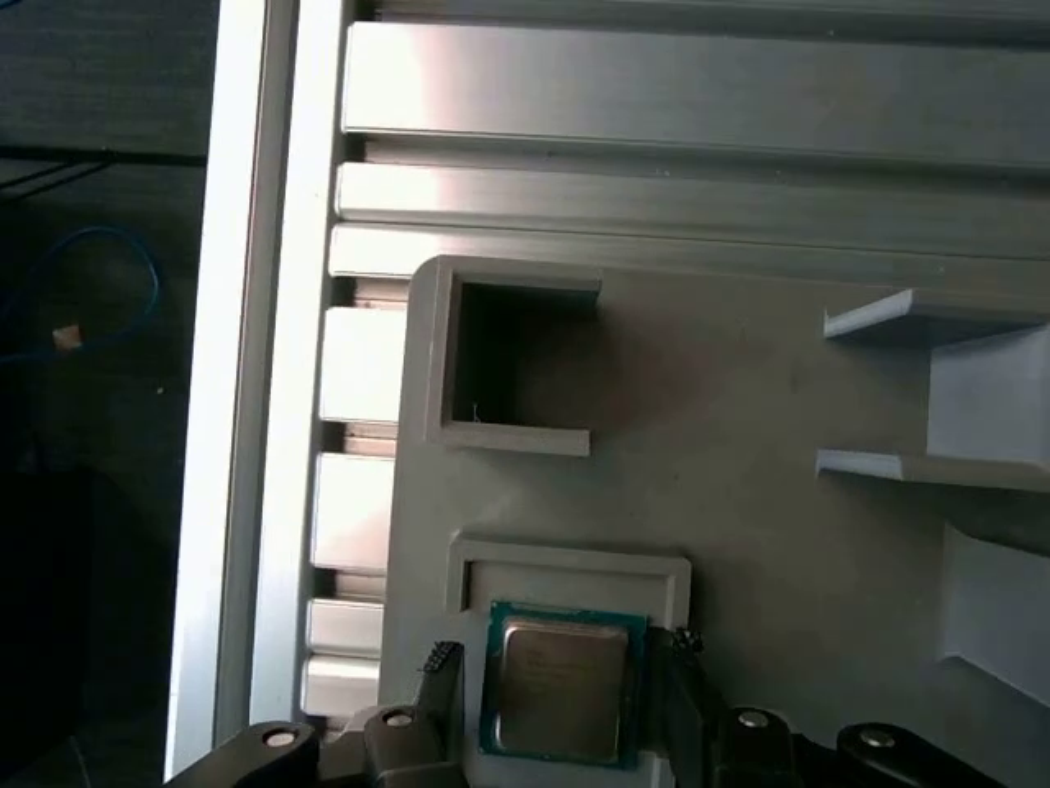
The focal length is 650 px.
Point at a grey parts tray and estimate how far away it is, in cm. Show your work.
Location: (706, 386)
Edges: (395, 490), (1029, 542)
Span in pixels = √((1029 − 395)² + (542 − 490)²) = 636 px
True span ≈ 16.2 cm
Distance from the camera = focal length × true span ÷ span in pixels = 650 × 16.2 ÷ 636 = 16.6 cm
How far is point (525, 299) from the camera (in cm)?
14.6
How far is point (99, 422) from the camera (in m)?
1.06
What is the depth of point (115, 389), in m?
1.06
